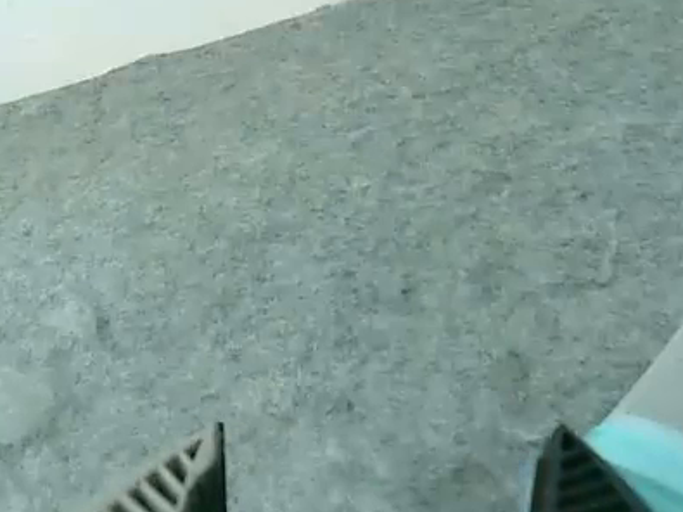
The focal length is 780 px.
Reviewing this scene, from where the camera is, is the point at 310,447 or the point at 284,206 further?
the point at 284,206

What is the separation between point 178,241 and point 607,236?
15.6cm

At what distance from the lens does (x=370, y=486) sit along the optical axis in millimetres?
226

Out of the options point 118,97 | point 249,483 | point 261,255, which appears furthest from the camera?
point 118,97

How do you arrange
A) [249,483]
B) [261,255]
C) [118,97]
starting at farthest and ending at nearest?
[118,97] → [261,255] → [249,483]

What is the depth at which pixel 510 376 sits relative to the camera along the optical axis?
23.8cm

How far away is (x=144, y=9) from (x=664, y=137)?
248 millimetres

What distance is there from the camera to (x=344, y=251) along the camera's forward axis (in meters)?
0.28

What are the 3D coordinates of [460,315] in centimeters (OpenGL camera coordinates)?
(3.9, -2.0, -25.5)

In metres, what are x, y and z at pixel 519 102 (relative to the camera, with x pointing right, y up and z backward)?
(0.068, 0.058, -0.310)

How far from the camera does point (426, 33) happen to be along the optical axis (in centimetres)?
34.9

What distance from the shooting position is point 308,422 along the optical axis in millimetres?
243

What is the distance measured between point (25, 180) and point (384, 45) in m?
0.17

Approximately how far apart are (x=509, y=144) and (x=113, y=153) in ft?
0.56

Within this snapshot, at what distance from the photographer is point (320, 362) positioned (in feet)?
0.84

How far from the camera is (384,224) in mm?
286

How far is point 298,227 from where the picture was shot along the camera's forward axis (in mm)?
294

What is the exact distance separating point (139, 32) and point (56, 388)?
0.20 m

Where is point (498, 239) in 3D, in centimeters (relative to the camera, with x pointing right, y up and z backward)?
(5.3, 0.5, -27.0)

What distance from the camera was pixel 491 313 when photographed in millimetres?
253

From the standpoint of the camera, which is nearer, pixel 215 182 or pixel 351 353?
pixel 351 353

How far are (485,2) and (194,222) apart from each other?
0.527ft
